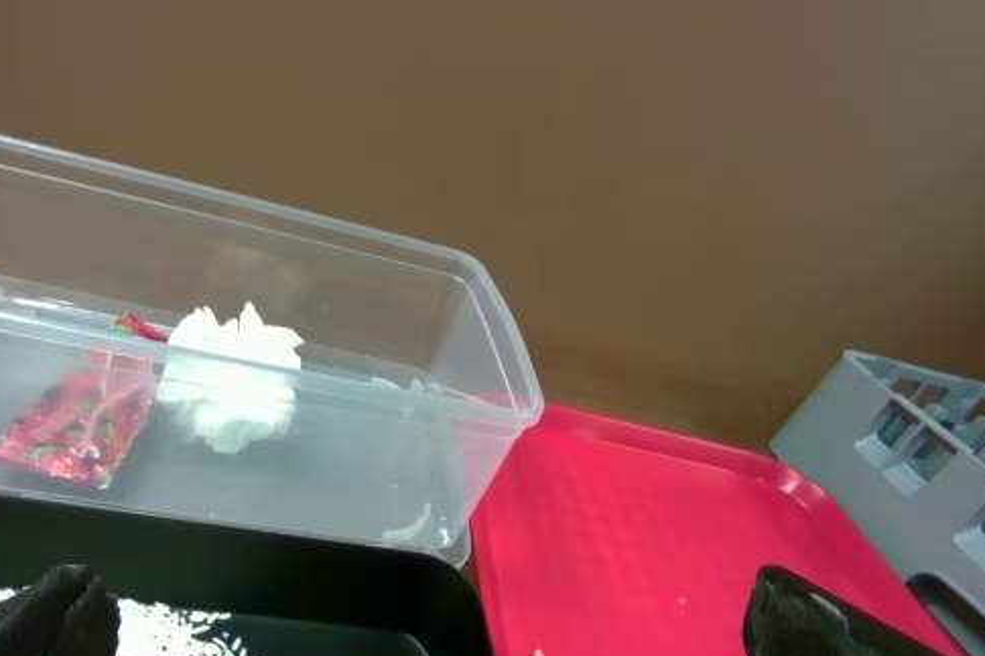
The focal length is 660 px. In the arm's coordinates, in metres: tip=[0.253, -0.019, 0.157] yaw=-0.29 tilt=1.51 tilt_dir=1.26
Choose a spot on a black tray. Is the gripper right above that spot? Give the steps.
Black tray: pixel (364, 612)
Where the gripper would land: below the picture
Offset right in the picture ≈ 0.020 m
Offset up in the picture ≈ 0.129 m
Picture right, in the arm's axes = (cos(yaw), sin(yaw)) = (cos(-0.29), sin(-0.29)) = (0.958, -0.286)
Picture up, in the arm's axes = (-sin(yaw), cos(yaw)) = (0.286, 0.958)
Move = offset right * picture right + offset up * picture up = 0.020 * (0.958, -0.286) + 0.129 * (0.286, 0.958) = (0.056, 0.118) m
New position = tip + move = (0.253, -0.019) + (0.056, 0.118) = (0.309, 0.099) m
Length of the move = sqrt(0.056^2 + 0.118^2) = 0.131 m
Lined up (within 0.02 m)? 0.131 >= 0.02, so no
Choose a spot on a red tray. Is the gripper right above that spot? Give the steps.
Red tray: pixel (636, 516)
Where the gripper would land: below the picture
Offset right in the picture ≈ 0.188 m
Offset up in the picture ≈ 0.249 m
Picture right, in the arm's axes = (cos(yaw), sin(yaw)) = (cos(-0.29), sin(-0.29)) = (0.958, -0.286)
Picture up, in the arm's axes = (-sin(yaw), cos(yaw)) = (0.286, 0.958)
Move = offset right * picture right + offset up * picture up = 0.188 * (0.958, -0.286) + 0.249 * (0.286, 0.958) = (0.251, 0.185) m
New position = tip + move = (0.253, -0.019) + (0.251, 0.185) = (0.504, 0.166) m
Length of the move = sqrt(0.251^2 + 0.185^2) = 0.312 m
Lined up (within 0.02 m)? 0.312 >= 0.02, so no
